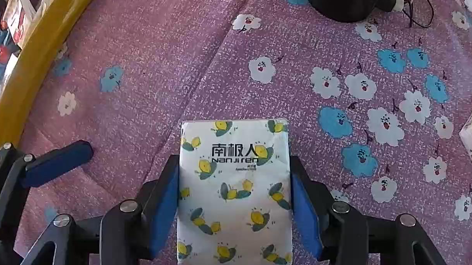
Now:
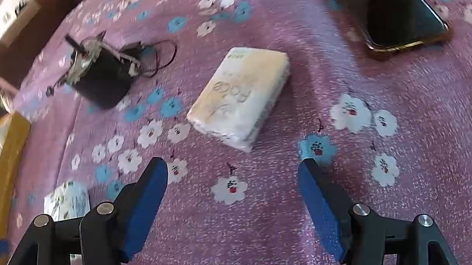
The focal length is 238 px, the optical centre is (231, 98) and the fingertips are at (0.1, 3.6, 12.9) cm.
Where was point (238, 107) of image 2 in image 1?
out of view
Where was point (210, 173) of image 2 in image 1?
[459, 186]
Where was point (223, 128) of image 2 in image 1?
out of view
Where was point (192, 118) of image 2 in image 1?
out of view
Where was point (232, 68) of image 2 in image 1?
out of view
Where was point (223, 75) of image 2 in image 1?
out of view
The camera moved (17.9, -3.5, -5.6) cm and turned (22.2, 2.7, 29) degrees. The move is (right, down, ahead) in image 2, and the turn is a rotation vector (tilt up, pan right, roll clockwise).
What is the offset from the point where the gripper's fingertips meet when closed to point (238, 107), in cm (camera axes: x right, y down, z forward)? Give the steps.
In image 1: out of view, so can't triangulate
Depth: about 14.0 cm
Right of the camera = (x - centre x) * depth / focal length = (238 - 231) * 14.0 / 238 = 0.4 cm
Down from the camera = (y - centre y) * depth / focal length = (107 - 98) * 14.0 / 238 = 0.5 cm
From the fingertips = (right, down, depth) - fingertips = (0.4, 0.5, 14.0) - (0.1, 3.6, 12.9) = (0.3, -3.1, 1.1) cm
Is that point where the fingertips would close? no
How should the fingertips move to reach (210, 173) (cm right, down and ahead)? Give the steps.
In image 1: (459, 186)
Lens distortion: too large to triangulate
Depth: about 14.3 cm
Right of the camera = (x - centre x) * depth / focal length = (210 - 231) * 14.3 / 238 = -1.3 cm
Down from the camera = (y - centre y) * depth / focal length = (173 - 98) * 14.3 / 238 = 4.5 cm
From the fingertips = (right, down, depth) - fingertips = (-1.3, 4.5, 14.3) - (0.1, 3.6, 12.9) = (-1.4, 0.9, 1.4) cm
Is that point where the fingertips would close? maybe
